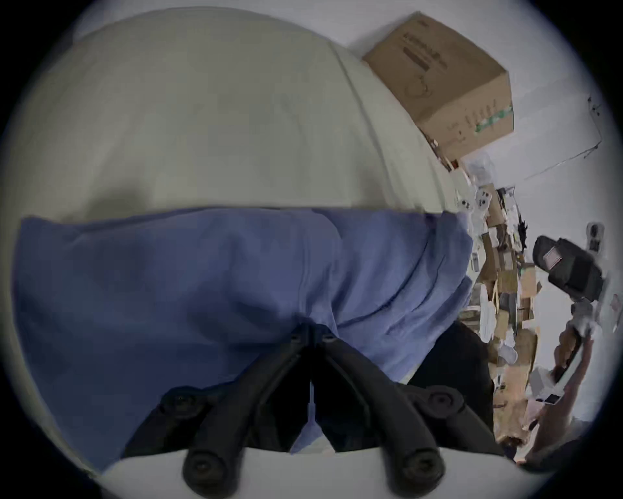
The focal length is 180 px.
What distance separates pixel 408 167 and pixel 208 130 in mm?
300

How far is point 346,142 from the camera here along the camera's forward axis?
0.604 feet

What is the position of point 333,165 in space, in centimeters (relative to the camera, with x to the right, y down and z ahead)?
(2.0, -8.0, 16.2)

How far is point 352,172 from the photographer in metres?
0.175

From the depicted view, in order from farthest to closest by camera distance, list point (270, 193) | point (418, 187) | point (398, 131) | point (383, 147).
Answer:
point (398, 131), point (418, 187), point (383, 147), point (270, 193)

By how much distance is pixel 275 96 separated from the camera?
0.146 metres

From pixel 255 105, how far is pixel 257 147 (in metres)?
0.057

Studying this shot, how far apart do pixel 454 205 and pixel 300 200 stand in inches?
22.16

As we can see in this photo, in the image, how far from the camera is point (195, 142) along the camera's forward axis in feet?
0.314

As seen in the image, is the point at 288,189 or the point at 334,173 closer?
the point at 288,189

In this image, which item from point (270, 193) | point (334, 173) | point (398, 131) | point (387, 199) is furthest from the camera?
point (398, 131)

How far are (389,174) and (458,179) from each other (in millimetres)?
623

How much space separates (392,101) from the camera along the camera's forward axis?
0.421m

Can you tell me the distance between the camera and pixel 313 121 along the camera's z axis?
0.164 m

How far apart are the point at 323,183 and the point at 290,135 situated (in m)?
0.054

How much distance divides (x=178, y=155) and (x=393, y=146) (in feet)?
1.007

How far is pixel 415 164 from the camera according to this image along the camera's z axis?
0.990ft

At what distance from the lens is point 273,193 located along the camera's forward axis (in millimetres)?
119

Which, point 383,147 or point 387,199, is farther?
point 383,147

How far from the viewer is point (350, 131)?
0.198m

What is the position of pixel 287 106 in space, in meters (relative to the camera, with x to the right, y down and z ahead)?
(-0.025, -0.146, 0.151)

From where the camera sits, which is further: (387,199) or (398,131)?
(398,131)

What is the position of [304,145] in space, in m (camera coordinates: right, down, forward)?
(-0.006, -0.094, 0.148)
